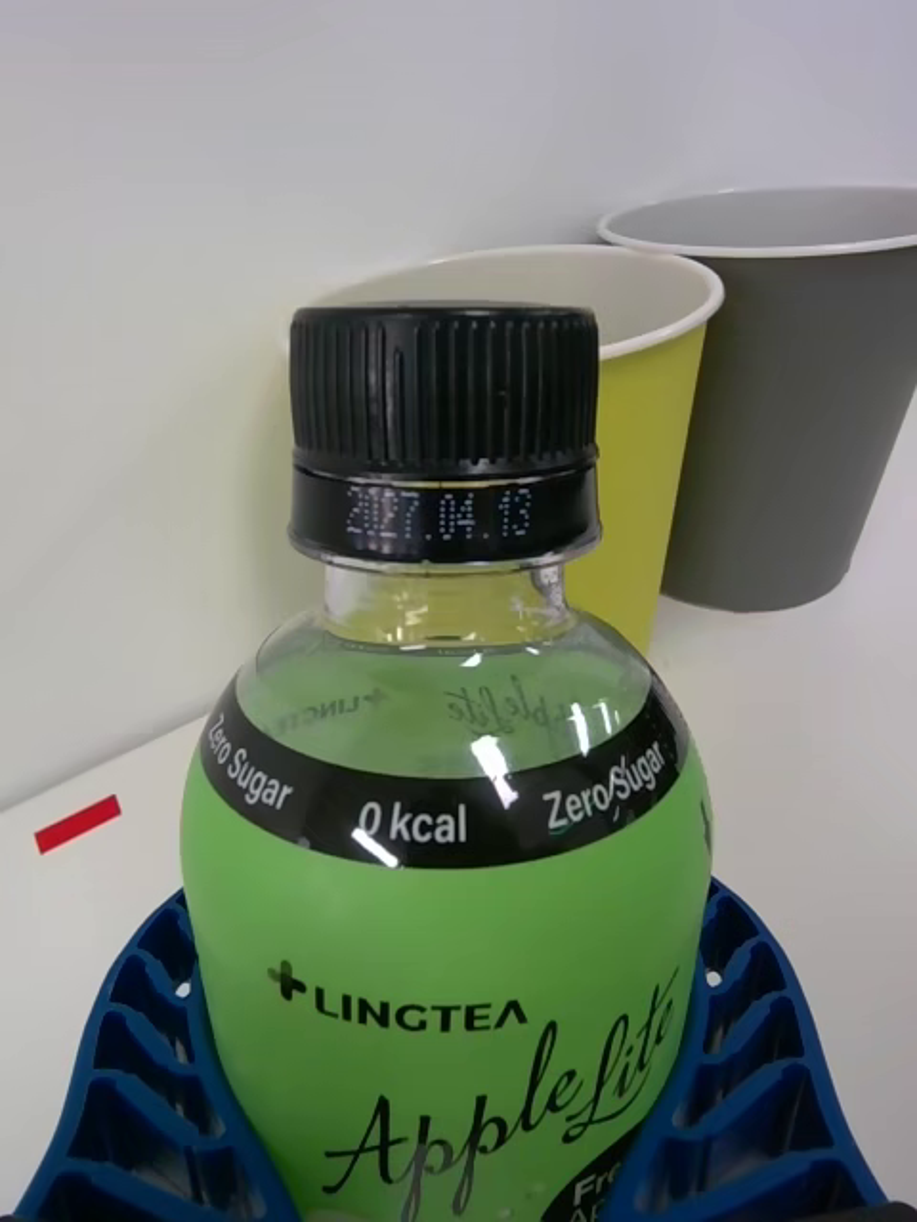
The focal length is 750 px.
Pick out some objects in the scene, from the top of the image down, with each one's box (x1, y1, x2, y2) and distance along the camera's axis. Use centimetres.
gray paper cup: [598, 185, 917, 611]; 39.0 cm
yellow paper cup: [317, 244, 724, 651]; 38.6 cm
red tape strip: [34, 794, 122, 855]; 43.7 cm

